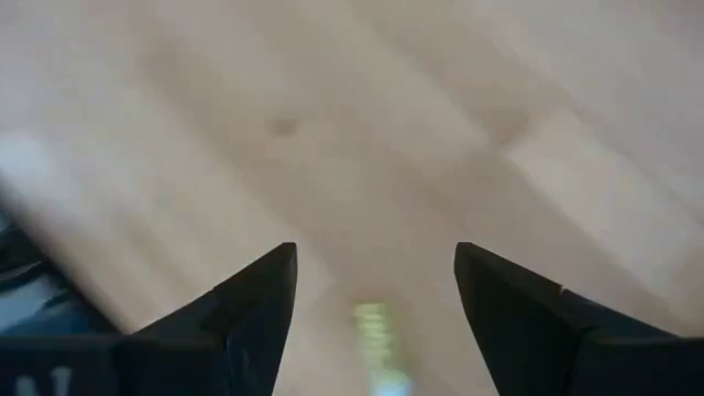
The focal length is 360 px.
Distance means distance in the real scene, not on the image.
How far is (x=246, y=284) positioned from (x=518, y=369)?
6.3 centimetres

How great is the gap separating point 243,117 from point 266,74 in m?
0.036

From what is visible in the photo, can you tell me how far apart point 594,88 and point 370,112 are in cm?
13.1

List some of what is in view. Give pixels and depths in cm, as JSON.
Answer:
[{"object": "yellowish bottle", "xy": [375, 337], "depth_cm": 26.2}]

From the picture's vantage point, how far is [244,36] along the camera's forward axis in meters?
0.253

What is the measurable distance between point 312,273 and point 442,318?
98 mm

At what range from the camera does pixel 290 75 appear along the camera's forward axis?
248 millimetres

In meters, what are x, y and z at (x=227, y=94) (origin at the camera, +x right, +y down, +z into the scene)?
(-0.092, -0.075, 0.264)

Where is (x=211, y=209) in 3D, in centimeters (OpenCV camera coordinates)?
(-11.1, 1.1, 28.4)

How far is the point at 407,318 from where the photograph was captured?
9.97 inches

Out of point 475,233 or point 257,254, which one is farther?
point 257,254

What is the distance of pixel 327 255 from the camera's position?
263 mm

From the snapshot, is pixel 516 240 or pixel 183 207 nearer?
pixel 516 240

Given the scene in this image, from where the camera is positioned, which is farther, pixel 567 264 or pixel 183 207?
pixel 183 207

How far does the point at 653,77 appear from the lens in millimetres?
192

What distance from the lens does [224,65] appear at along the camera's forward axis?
0.855ft

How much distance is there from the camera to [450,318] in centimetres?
24.5

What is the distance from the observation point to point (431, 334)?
0.250 m
